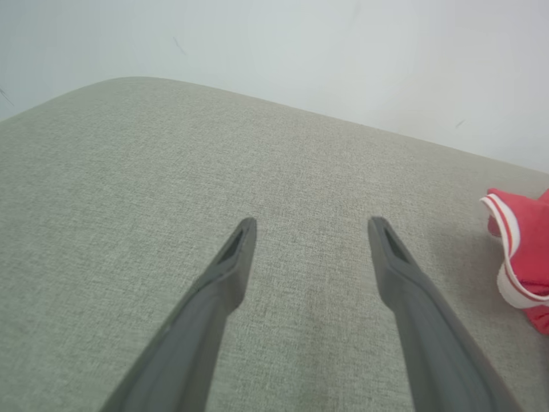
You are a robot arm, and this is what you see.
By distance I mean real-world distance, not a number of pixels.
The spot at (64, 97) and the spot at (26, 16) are 422 mm apart.
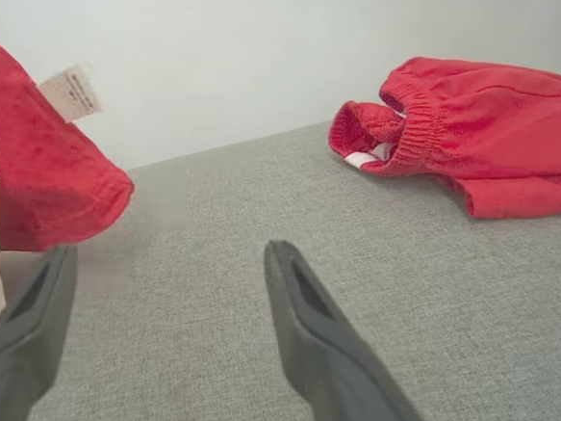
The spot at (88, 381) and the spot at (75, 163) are 120 mm apart.
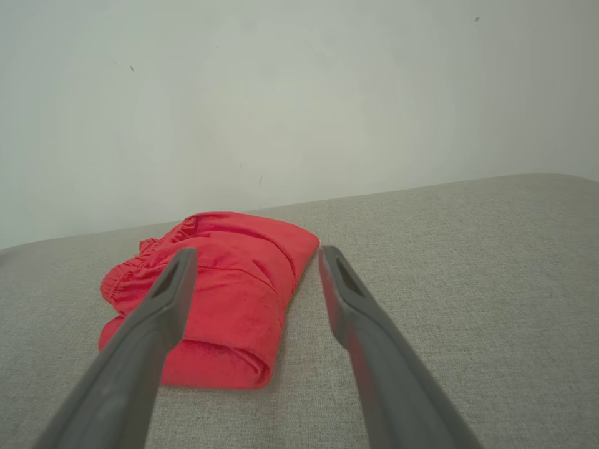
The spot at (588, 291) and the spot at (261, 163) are 512 mm apart.
